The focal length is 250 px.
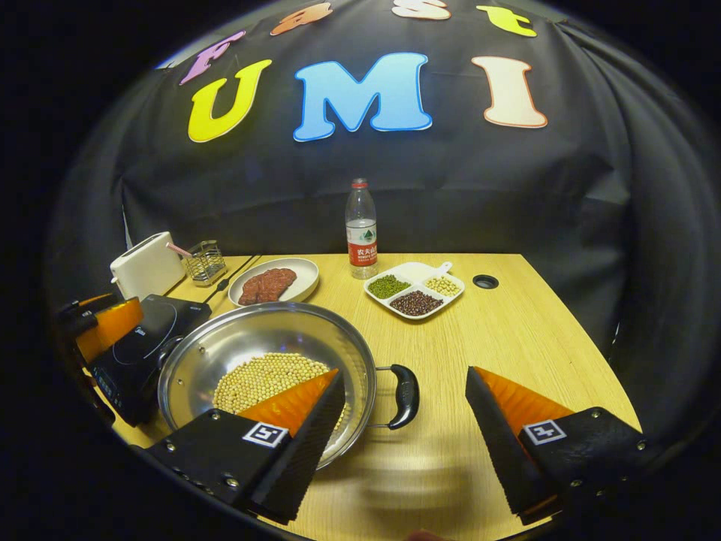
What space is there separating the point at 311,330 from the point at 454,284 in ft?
0.912

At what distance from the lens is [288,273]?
0.539 meters

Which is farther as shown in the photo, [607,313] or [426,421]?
[607,313]

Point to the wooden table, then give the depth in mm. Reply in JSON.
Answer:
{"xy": [522, 330], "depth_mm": 304}

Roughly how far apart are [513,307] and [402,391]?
0.294 meters

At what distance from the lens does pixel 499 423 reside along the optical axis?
0.070 meters

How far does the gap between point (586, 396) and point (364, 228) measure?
0.495 m

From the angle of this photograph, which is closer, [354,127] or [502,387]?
[502,387]

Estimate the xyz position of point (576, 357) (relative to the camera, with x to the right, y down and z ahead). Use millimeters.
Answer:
(304, 145, 221)

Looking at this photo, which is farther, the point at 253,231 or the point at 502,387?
the point at 253,231

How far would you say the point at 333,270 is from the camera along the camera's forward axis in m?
0.579

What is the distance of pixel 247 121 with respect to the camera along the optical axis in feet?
1.643

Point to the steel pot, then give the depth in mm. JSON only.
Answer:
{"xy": [269, 361], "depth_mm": 321}

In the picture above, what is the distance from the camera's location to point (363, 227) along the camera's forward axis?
1.535 feet

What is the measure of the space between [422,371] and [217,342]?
0.297m

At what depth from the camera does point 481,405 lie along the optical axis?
0.096 m

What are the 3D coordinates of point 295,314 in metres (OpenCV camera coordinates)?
(-0.093, 0.068, 0.326)

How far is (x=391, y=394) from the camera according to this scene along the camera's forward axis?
0.838 feet

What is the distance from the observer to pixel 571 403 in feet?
0.532
